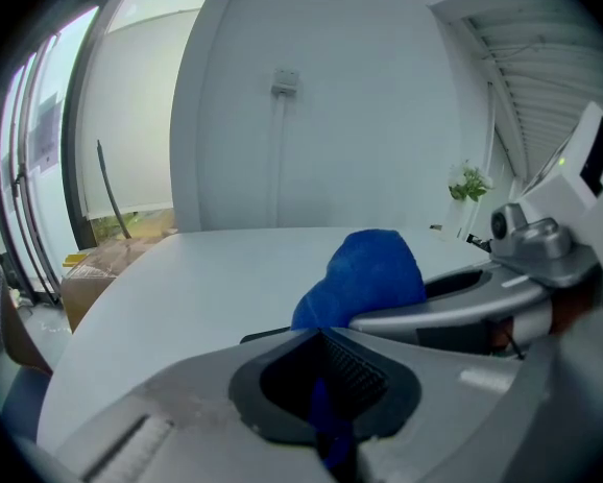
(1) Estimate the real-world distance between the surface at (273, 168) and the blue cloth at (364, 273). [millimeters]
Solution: 550 mm.
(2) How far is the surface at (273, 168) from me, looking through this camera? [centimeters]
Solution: 54.0 cm.
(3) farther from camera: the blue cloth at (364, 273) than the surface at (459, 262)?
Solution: No.
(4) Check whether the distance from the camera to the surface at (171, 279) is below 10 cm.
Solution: No.
